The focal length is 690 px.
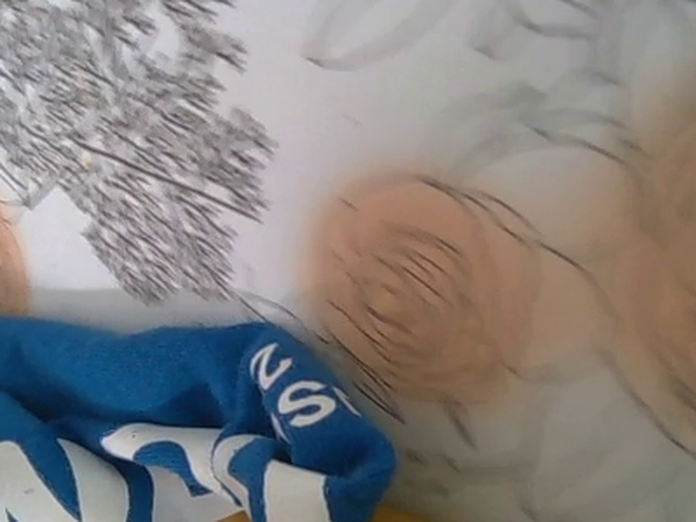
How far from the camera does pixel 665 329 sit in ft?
0.205

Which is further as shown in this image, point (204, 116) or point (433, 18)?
point (204, 116)

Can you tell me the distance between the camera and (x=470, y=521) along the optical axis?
0.267 ft

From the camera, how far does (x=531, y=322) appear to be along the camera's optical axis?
0.230ft

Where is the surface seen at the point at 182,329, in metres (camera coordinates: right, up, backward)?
(-0.025, -0.010, -0.102)

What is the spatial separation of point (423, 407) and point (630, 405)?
24 mm

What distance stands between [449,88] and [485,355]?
0.092 feet

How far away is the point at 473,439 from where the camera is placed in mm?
78

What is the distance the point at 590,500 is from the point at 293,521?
3.1 centimetres

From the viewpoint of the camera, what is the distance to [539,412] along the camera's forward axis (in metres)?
0.072

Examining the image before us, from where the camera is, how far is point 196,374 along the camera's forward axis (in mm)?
98

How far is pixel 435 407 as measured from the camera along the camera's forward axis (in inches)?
3.15

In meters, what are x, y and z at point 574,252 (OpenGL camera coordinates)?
(0.021, 0.001, -0.065)

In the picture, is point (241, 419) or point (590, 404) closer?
point (590, 404)

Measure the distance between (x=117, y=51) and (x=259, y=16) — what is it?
1.08 inches

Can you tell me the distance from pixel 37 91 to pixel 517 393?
0.088m

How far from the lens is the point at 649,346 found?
6.4cm

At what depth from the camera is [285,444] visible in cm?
8.2

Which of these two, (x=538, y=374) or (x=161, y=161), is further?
(x=161, y=161)

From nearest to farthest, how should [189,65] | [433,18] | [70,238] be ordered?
[433,18], [189,65], [70,238]

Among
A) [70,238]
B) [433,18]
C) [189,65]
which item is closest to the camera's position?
[433,18]

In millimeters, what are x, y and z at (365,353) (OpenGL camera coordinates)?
(2, -11, -84)

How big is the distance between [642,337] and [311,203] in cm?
3.9
